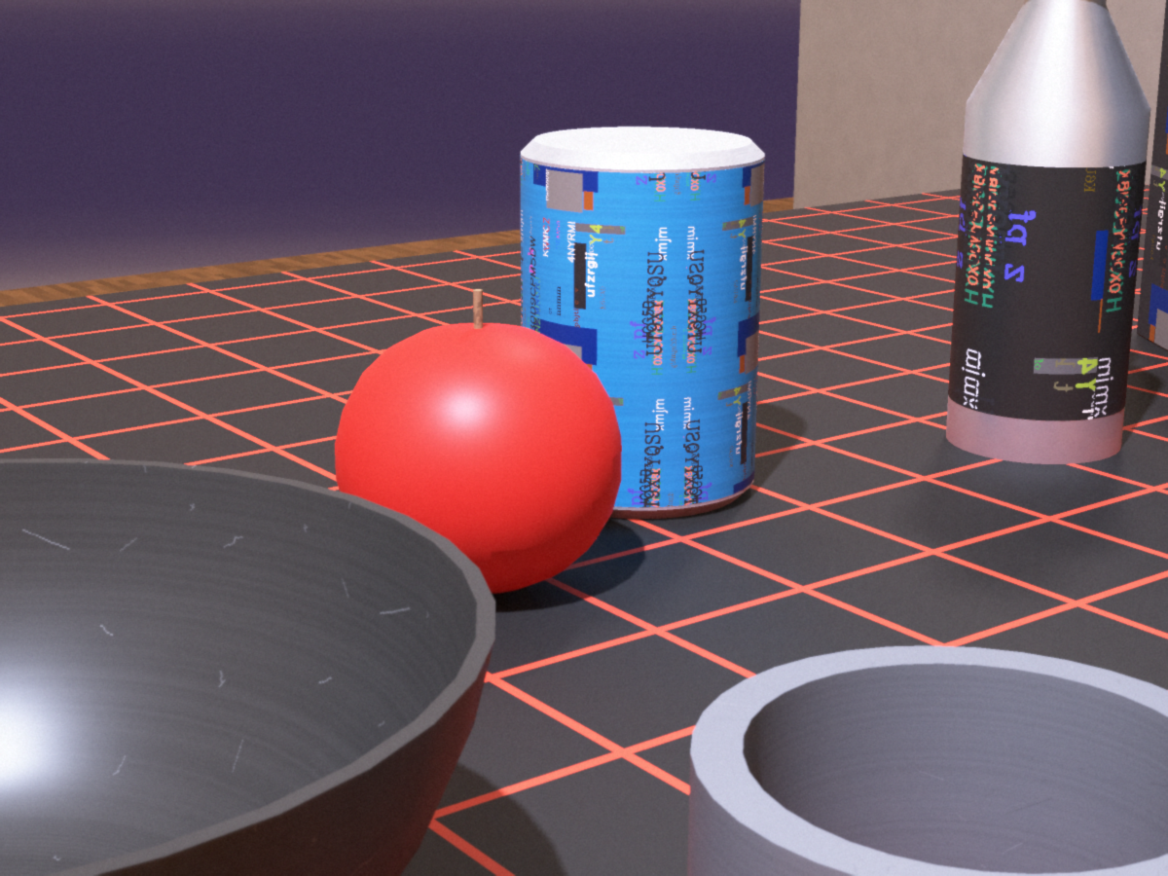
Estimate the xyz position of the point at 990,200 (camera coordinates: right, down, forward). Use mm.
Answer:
(133, -78, 613)

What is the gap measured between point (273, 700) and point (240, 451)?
28.5 cm

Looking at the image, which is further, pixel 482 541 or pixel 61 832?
pixel 482 541

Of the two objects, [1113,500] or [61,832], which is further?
[1113,500]

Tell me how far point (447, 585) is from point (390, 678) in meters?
0.025

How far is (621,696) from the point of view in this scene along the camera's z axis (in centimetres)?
44.0

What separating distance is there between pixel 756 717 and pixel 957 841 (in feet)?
0.187

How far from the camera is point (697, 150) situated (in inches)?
21.44

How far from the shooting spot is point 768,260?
3.214 feet

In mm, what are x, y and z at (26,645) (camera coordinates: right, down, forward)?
(-111, 42, 375)

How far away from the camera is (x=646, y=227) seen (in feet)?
1.767

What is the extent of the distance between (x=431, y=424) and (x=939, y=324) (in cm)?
41.5

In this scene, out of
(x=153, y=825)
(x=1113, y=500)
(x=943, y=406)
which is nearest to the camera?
(x=153, y=825)

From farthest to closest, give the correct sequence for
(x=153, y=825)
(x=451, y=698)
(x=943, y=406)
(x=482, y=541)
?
1. (x=943, y=406)
2. (x=482, y=541)
3. (x=153, y=825)
4. (x=451, y=698)

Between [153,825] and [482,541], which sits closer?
[153,825]

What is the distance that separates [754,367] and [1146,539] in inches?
4.97

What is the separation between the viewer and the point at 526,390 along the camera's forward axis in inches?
18.65

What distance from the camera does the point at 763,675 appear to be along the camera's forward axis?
0.331 m

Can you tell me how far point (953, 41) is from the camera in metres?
4.741

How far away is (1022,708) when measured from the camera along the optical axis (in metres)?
0.336

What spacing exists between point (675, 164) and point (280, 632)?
0.736ft

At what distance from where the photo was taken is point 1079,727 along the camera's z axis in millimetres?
331

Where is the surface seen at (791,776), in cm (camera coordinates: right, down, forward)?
(3.7, 6.0, 33.1)
